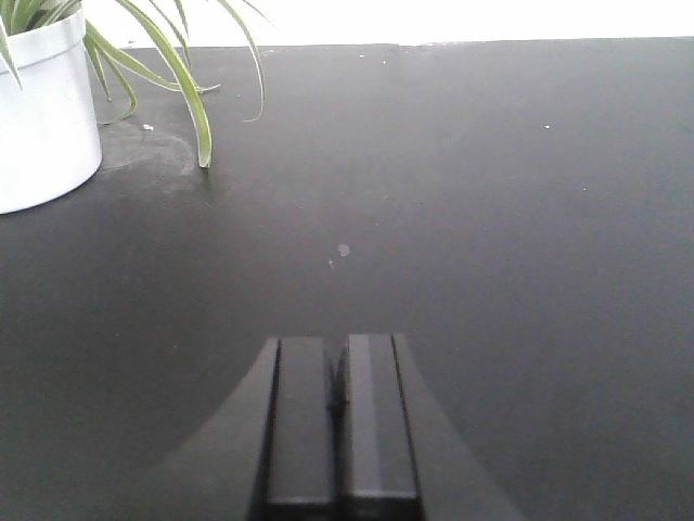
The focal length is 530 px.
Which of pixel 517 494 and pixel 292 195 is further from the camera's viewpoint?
pixel 292 195

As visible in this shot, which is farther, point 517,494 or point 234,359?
point 234,359

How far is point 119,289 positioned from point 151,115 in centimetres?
28.3

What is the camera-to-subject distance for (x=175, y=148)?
0.50 m

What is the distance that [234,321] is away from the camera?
12.25 inches

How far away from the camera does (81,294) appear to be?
0.33 meters

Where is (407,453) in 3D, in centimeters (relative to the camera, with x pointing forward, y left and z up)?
(8.3, -1.1, -3.3)

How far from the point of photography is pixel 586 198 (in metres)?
0.41

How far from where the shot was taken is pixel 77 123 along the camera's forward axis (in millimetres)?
424

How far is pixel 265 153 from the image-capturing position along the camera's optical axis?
1.590 feet

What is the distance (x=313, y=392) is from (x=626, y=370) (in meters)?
0.23

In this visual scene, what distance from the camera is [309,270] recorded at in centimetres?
34.7

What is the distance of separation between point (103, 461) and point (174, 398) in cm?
4.1

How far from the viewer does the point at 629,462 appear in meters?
0.23

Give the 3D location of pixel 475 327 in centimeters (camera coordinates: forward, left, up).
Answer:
(30.2, -7.8, -4.9)

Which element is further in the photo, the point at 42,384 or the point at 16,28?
the point at 16,28

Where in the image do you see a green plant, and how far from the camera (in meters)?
(39, 113), 0.390 meters

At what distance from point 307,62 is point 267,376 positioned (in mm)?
643
